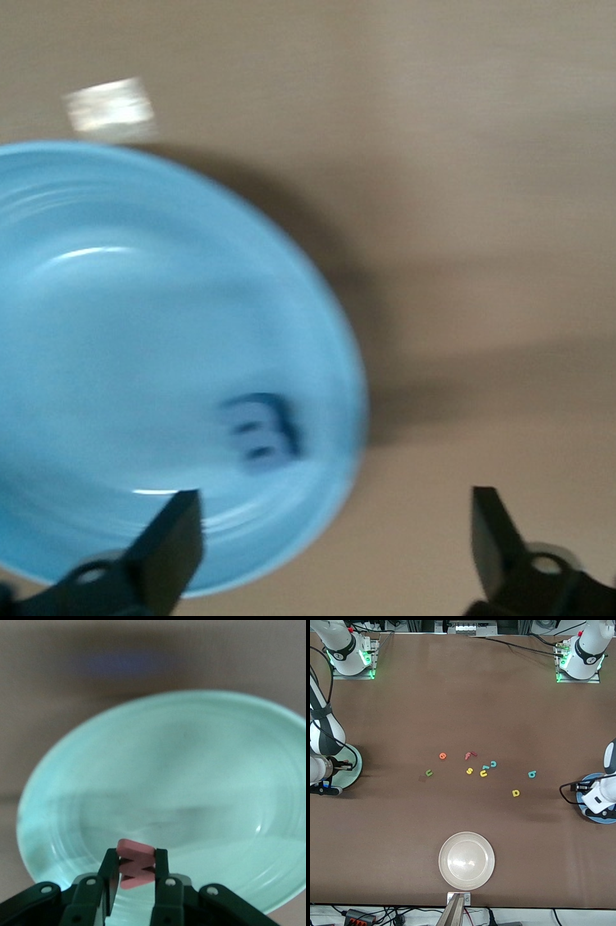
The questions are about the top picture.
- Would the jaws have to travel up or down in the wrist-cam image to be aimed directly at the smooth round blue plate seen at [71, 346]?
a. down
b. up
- b. up
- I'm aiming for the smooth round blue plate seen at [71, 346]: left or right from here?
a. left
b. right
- a. left
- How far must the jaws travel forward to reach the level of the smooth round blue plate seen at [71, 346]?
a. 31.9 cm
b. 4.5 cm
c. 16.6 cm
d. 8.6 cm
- b. 4.5 cm
